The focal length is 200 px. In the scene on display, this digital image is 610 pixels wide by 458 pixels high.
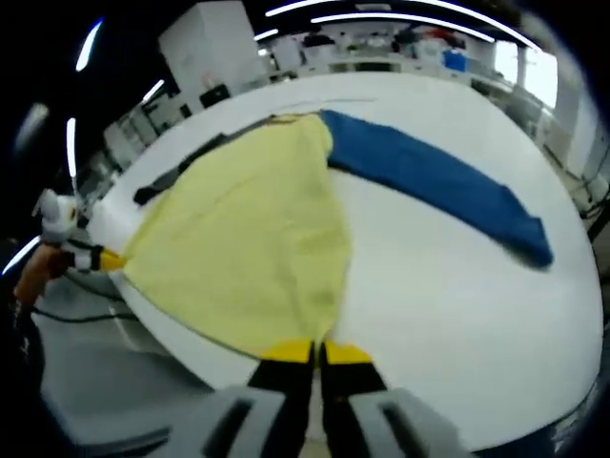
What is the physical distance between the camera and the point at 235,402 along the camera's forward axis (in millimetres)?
50

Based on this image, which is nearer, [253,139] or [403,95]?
[253,139]

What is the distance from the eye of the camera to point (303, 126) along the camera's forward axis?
0.937 ft

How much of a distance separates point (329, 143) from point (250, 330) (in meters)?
0.246

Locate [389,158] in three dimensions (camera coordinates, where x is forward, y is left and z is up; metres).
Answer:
(0.213, -0.093, 0.108)

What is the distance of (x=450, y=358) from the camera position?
9.4 centimetres

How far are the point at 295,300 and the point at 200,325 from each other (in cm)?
9.1

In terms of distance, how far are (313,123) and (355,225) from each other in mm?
219

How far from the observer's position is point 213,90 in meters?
1.756

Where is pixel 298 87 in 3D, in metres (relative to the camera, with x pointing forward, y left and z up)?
(0.622, 0.058, 0.658)

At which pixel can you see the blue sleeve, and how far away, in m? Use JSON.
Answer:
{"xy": [438, 186], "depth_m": 0.174}

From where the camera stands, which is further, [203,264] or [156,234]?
[156,234]

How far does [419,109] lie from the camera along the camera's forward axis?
0.306 meters

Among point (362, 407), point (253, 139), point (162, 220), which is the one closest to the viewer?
point (362, 407)

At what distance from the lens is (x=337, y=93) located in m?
0.439

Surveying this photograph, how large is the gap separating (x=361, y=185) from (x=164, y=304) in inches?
9.77

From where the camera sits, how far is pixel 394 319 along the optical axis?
121 mm

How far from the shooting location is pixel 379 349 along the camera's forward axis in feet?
0.367
